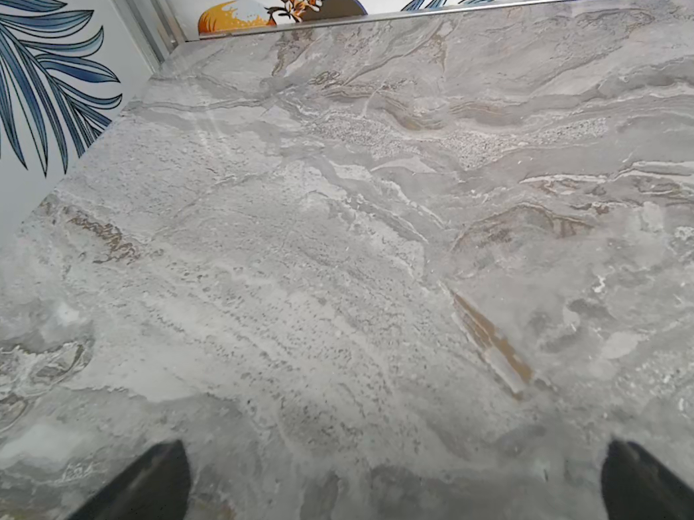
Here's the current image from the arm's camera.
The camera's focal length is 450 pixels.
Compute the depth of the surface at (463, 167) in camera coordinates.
24.3 cm.
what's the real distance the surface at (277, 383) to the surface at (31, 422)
10.7 cm.
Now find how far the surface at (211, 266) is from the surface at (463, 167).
14.5 cm.
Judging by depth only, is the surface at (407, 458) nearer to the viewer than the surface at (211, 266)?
Yes.
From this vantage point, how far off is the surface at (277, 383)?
19.2 cm.
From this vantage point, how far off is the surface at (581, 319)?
17.4 cm.
